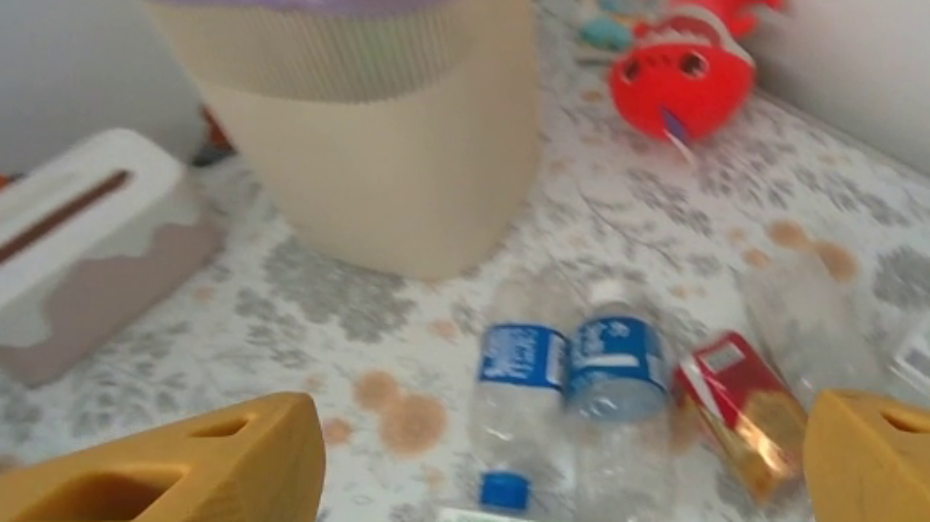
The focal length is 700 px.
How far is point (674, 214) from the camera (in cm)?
60.1
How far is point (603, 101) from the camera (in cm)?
71.9
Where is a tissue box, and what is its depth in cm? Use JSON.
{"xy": [107, 227], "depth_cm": 52.6}
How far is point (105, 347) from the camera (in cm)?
55.4
